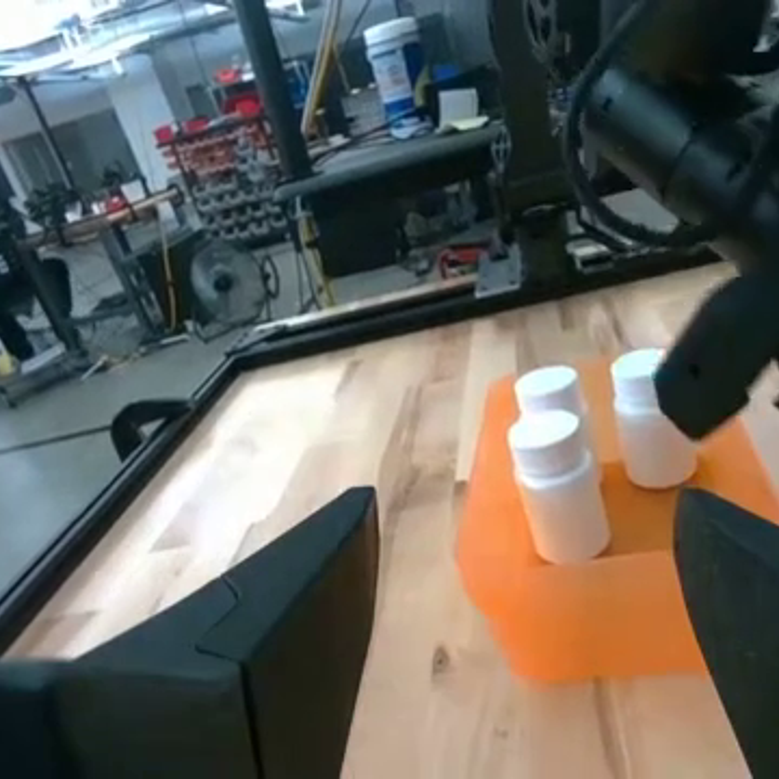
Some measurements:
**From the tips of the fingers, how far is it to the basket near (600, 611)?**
about 18.2 cm

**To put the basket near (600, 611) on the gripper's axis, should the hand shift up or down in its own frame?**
down

